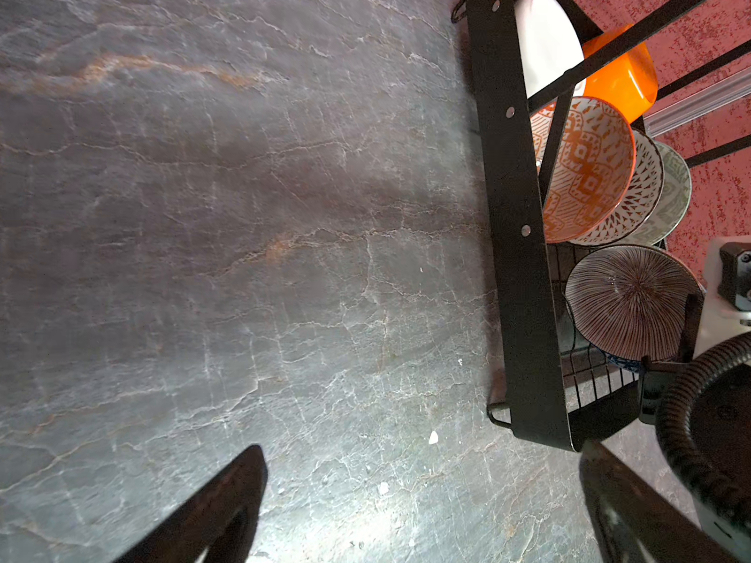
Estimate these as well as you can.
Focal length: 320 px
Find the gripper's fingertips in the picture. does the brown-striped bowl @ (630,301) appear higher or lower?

In the picture, the brown-striped bowl @ (630,301) appears higher than the gripper's fingertips.

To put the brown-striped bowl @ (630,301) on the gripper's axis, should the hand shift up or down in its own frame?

Move the gripper down.

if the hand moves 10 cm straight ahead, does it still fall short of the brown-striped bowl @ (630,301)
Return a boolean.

True

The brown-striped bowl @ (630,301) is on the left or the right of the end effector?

Right, judging by the image.

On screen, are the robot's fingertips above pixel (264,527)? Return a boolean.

True.

